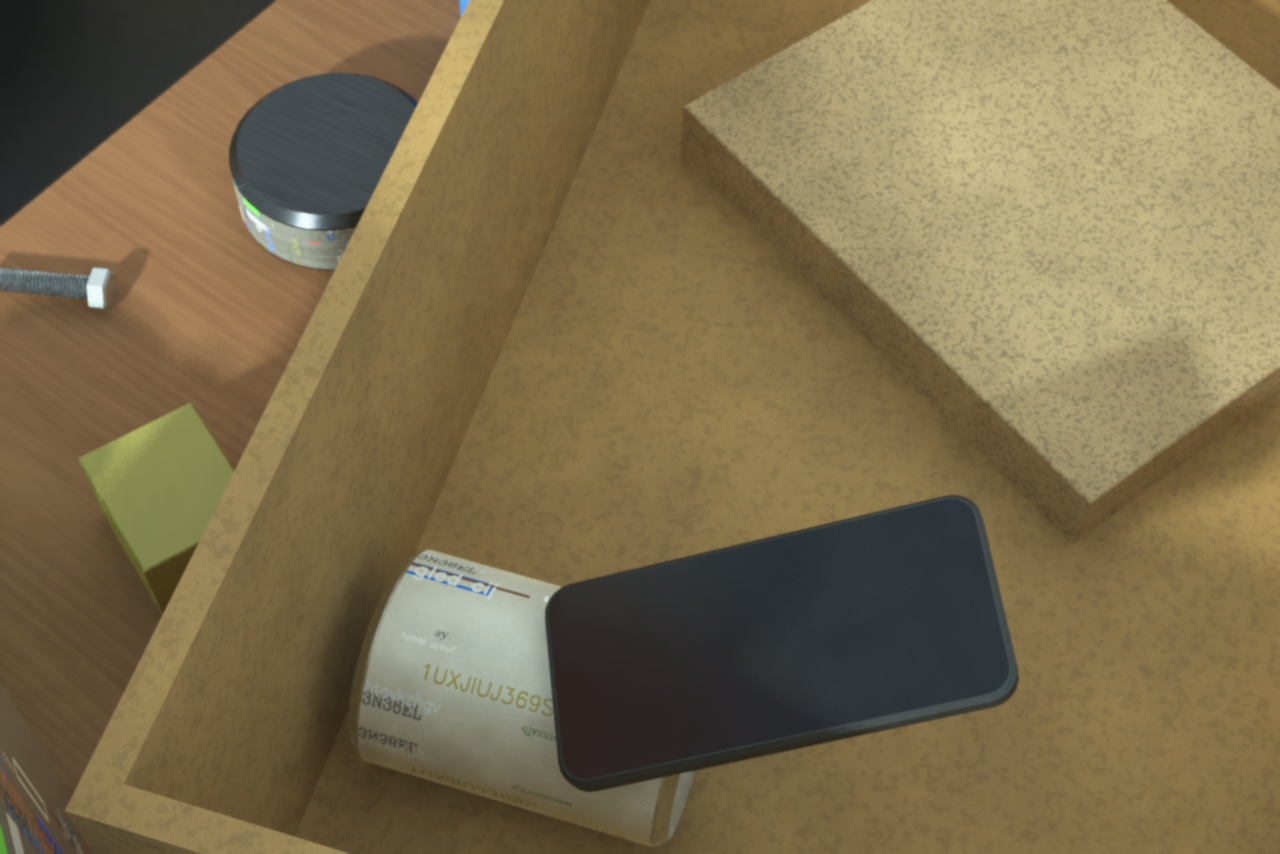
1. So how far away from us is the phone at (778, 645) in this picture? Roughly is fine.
Somewhere near 56 cm.
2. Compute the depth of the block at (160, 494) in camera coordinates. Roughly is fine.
66 cm or so.
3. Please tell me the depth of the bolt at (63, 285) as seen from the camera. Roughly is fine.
Estimated at 75 cm.
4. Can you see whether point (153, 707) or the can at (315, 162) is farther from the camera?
The can at (315, 162) is further.
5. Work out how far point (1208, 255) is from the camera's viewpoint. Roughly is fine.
About 73 cm from the camera.
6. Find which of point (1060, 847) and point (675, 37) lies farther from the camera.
It's point (675, 37).
